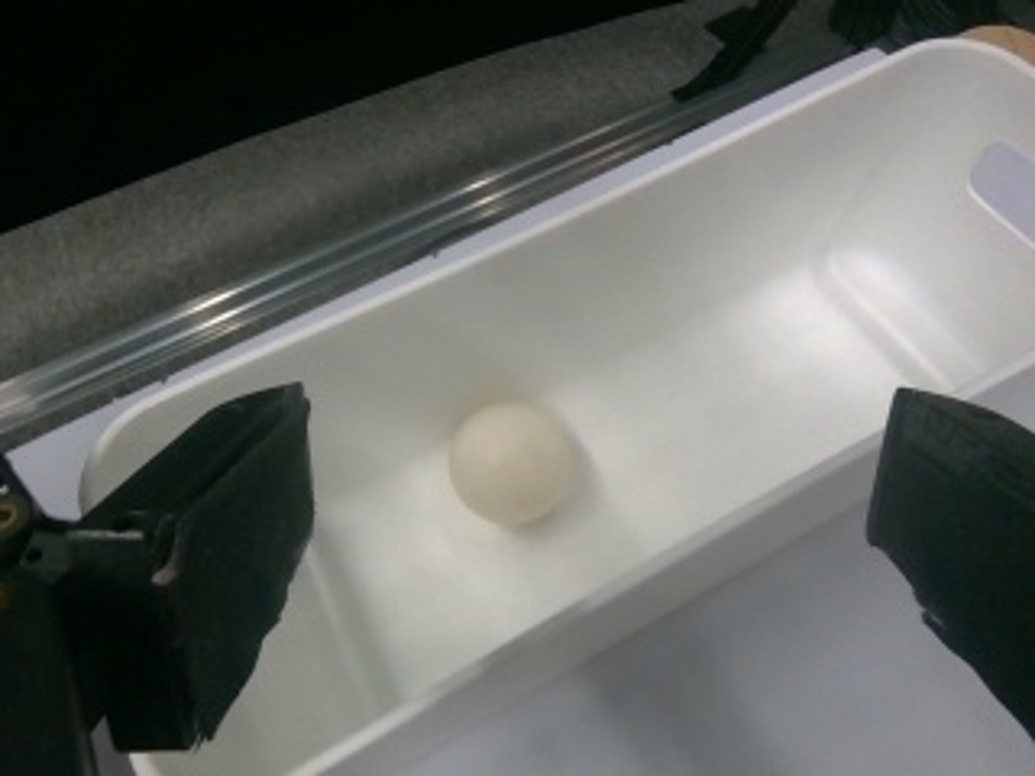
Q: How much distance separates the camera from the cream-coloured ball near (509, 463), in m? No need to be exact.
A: Maybe 0.24 m.
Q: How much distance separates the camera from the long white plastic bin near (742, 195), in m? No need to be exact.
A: Maybe 0.23 m.
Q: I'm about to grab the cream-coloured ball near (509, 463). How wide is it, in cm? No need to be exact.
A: About 5 cm across.
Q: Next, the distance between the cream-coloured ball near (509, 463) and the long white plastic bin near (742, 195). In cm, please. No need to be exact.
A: approx 12 cm
